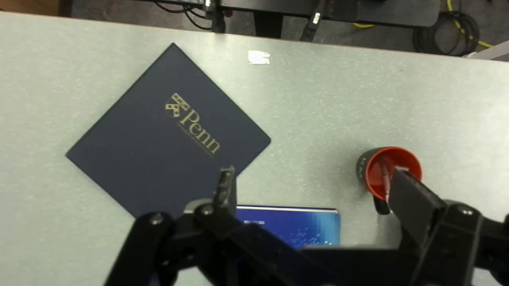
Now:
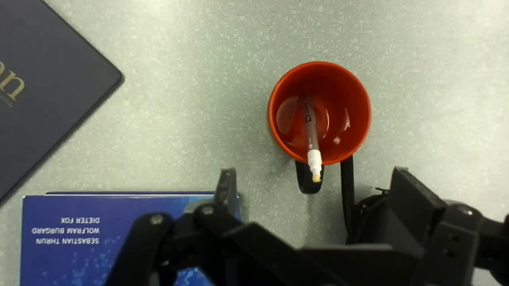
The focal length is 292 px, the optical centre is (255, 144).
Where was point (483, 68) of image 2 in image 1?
[496, 137]
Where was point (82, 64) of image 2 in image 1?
[249, 133]
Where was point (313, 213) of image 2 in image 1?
[381, 223]
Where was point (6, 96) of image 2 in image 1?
[209, 152]
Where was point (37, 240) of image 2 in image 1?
hidden
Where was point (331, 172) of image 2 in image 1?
hidden
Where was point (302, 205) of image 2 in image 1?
[374, 217]
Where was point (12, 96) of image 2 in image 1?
[213, 152]
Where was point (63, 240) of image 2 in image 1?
hidden
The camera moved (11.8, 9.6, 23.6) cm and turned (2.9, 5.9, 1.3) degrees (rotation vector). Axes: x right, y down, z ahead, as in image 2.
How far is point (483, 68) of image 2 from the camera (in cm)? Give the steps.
In image 1: (496, 137)
Lens distortion: small
Without the rotation = (496, 137) rotated by (-2.9, -5.9, -1.3) degrees = (449, 147)
Shift in y = 147 - 68 = 79 px
Pixels from centre = 147 - 144 = 3 px
Depth = (focal length * move down - pixels from centre * move ahead) / shift = (292 * 9.6 - 3 * 23.6) / 79 = (2803.2 - 70.8) / 79 = 2732.4 / 79 = 34.6 cm
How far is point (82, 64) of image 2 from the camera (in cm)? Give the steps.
In image 1: (249, 133)
Lens distortion: small
Without the rotation = (249, 133) rotated by (-2.9, -5.9, -1.3) degrees = (219, 148)
Shift in x = 219 - 82 = 137 px
Pixels from centre = 219 - 255 = -36 px
Depth = (focal length * move right - pixels from centre * move ahead) / shift = (292 * 11.8 - (-36) * 23.6) / 137 = (3445.6 - (-849.6)) / 137 = 4295.2 / 137 = 31.4 cm
